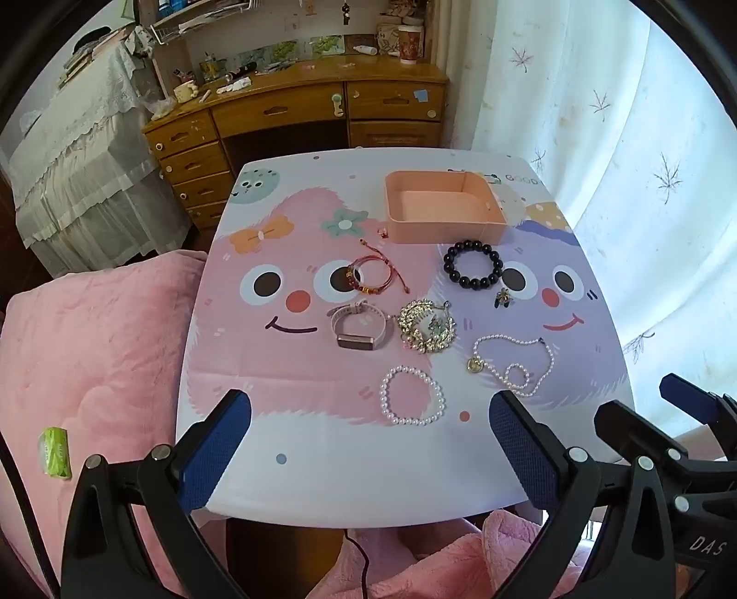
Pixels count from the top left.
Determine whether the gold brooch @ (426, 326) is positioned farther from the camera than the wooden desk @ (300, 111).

no

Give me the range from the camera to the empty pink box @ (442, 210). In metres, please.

0.438 metres

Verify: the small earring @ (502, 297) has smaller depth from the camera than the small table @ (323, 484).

no

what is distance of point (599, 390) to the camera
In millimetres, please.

292 millimetres

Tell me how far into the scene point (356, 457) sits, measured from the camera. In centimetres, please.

27.9 centimetres

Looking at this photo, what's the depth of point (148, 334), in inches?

19.7 inches

